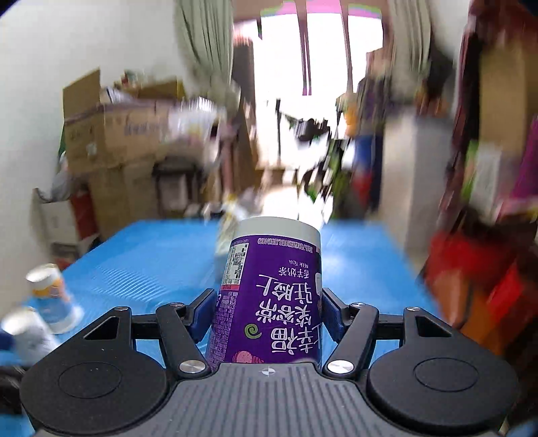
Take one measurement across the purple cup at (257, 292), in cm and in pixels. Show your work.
Physical span ≈ 4.7 cm
Endpoints: (219, 292), (321, 293)
Apparent span = √((321 - 219)² + (293 - 292)²) = 102 px
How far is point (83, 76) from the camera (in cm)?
56.2
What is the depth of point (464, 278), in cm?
51.6
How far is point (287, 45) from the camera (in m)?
2.354
